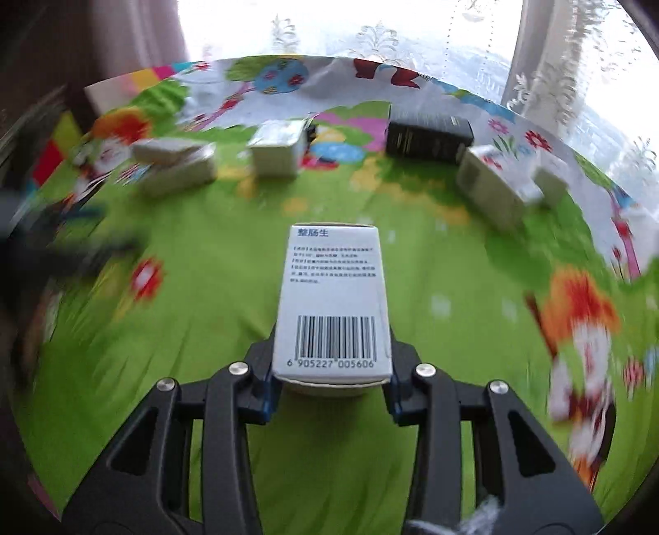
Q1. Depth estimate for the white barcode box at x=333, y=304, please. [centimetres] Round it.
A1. From the viewpoint of this photo, the white barcode box at x=333, y=304 is 9 centimetres away.

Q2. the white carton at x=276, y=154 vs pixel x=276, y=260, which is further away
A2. Of the white carton at x=276, y=154 and pixel x=276, y=260, the one with the larger depth is the white carton at x=276, y=154.

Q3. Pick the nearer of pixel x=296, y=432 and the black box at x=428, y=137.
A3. The nearer to the camera, of pixel x=296, y=432 and the black box at x=428, y=137, is pixel x=296, y=432.

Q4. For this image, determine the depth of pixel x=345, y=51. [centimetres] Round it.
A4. Pixel x=345, y=51 lies at roughly 30 centimetres from the camera.

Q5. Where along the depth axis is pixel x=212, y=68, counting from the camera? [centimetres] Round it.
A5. The estimated depth of pixel x=212, y=68 from the camera is 36 centimetres.

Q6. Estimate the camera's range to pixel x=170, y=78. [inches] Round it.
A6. Looking through the camera, pixel x=170, y=78 is about 12 inches away.

